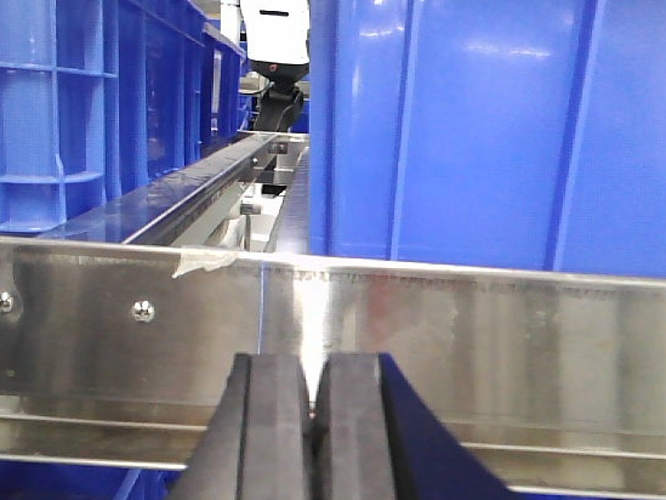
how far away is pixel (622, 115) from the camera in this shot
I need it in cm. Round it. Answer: Approximately 25 cm.
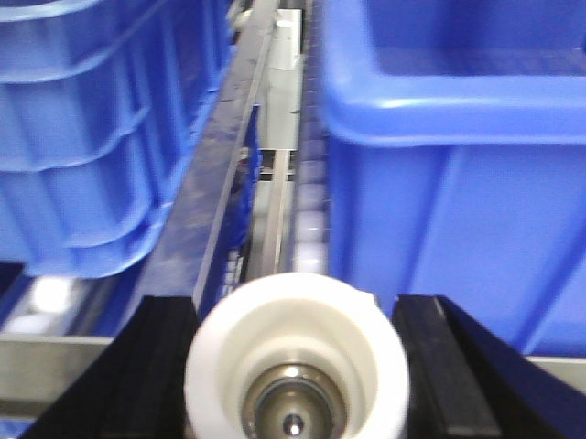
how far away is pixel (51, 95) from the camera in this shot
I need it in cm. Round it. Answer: Approximately 21 cm.
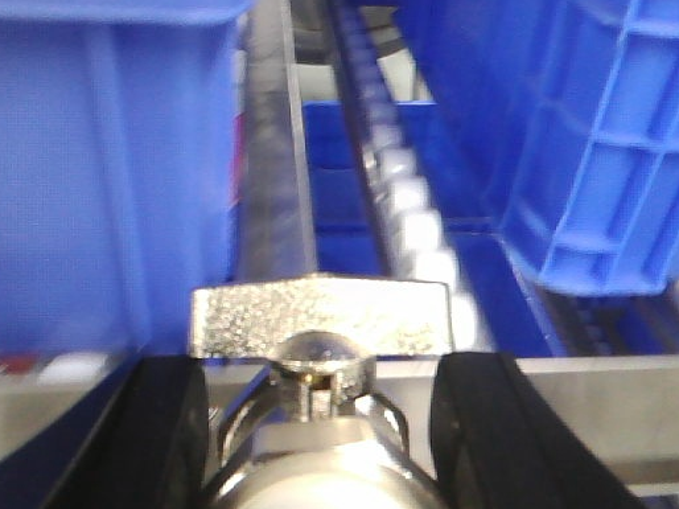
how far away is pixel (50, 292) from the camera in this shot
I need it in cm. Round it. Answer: Approximately 26 cm.
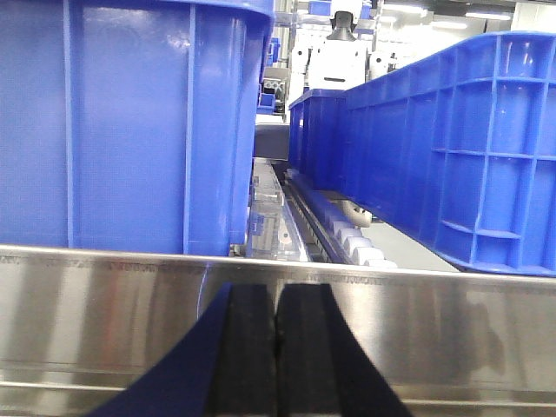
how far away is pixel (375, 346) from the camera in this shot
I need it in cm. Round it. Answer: Approximately 23 cm.
